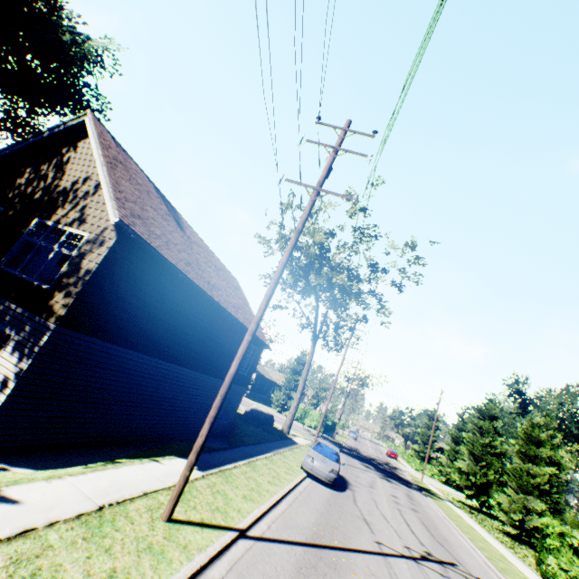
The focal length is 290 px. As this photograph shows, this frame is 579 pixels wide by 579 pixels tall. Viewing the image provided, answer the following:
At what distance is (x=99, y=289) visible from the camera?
8961mm

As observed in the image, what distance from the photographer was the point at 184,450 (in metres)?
10.9

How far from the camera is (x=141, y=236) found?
949 centimetres

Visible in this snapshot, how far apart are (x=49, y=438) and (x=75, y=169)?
9503 mm

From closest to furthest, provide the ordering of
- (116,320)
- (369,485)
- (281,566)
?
(281,566) < (116,320) < (369,485)

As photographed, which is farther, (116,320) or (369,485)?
(369,485)

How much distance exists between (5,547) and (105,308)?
649cm

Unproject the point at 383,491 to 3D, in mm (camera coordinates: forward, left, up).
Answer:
(19609, -6342, -13696)

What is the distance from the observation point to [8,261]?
9.97 meters

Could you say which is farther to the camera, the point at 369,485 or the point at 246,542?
the point at 369,485

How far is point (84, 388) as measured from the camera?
941 centimetres

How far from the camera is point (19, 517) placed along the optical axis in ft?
14.6

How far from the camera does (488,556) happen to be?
1433cm

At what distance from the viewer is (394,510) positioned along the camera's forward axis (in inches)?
621

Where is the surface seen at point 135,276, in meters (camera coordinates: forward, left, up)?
(10.00, 5.33, 0.45)

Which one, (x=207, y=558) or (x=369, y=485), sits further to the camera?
(x=369, y=485)

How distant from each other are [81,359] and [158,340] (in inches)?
119

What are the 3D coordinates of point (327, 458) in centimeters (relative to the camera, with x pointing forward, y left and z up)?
(1561, -202, -910)

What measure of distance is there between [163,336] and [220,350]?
4885 mm

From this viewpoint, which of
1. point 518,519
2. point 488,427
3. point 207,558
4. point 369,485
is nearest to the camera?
point 207,558

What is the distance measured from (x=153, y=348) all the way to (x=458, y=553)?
16.3m

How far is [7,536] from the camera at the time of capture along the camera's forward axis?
406cm

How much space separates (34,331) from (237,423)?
55.0ft
